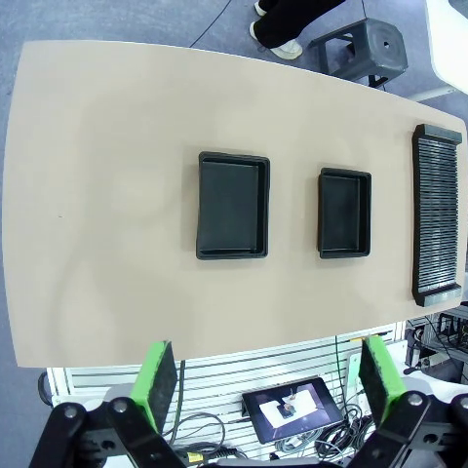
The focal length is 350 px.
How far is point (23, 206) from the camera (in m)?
0.496
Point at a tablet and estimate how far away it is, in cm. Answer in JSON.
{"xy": [293, 409], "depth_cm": 84.5}
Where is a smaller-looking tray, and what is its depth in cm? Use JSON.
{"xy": [343, 229], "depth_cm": 77.2}
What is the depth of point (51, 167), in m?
0.511
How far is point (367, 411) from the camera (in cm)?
100.3
